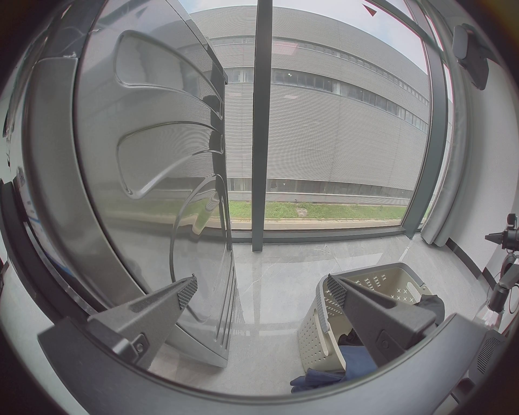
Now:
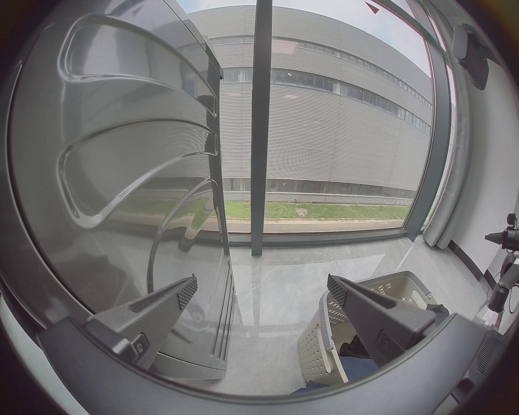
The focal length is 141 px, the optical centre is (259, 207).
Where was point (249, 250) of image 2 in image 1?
[250, 245]
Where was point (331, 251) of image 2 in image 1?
[330, 247]
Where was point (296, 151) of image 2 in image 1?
[295, 151]
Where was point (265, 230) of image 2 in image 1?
[266, 228]
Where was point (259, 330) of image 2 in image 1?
[259, 321]
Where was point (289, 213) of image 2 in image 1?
[289, 213]
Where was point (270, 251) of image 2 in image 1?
[270, 247]
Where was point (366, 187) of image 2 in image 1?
[364, 186]
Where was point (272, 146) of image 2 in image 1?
[272, 146]
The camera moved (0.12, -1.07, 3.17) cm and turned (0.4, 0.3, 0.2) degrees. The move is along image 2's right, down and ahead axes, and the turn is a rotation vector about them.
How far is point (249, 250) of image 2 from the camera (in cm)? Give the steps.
In image 1: (250, 245)
Lens distortion: small
Corrected for the turn = (250, 245) rotated by (-0.4, -0.3, -0.2) degrees = (249, 246)
Shift in y = 246 - 250 = -4 px, too small to triangulate
Depth ≈ 88.4 cm
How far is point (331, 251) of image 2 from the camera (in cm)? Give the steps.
In image 1: (330, 247)
Lens distortion: too large to triangulate
Depth ≈ 87.6 cm
